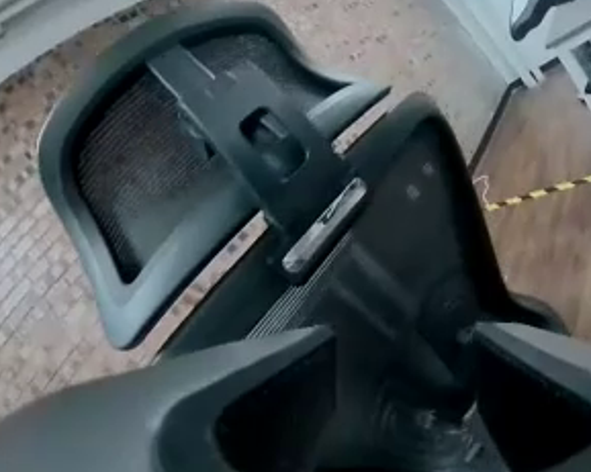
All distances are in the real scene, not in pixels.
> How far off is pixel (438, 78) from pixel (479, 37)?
~1.09 m
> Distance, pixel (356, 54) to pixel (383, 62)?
~0.24 m
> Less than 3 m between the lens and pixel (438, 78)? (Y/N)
Y
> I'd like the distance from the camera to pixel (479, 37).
~2.43 m
